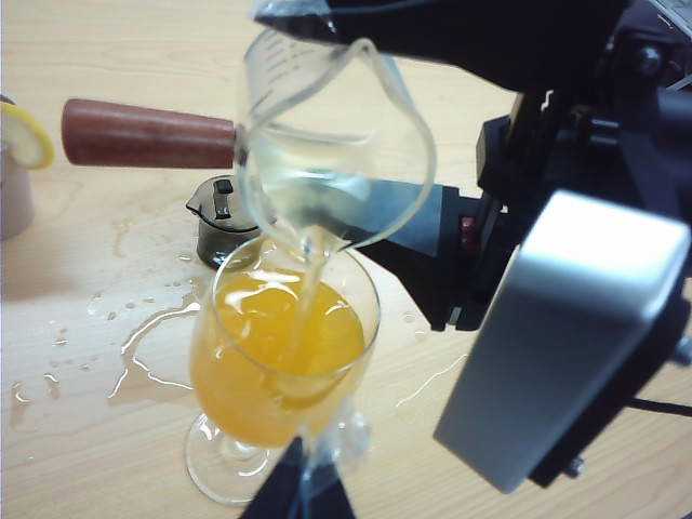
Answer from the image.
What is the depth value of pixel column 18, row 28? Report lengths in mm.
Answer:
517 millimeters
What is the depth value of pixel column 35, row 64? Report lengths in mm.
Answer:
492 millimeters
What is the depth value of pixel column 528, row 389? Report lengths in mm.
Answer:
83 millimeters
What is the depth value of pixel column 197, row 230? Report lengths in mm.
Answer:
432 millimeters
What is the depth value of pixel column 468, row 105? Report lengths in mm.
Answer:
679 millimeters
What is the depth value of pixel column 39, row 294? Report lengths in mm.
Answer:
360 millimeters
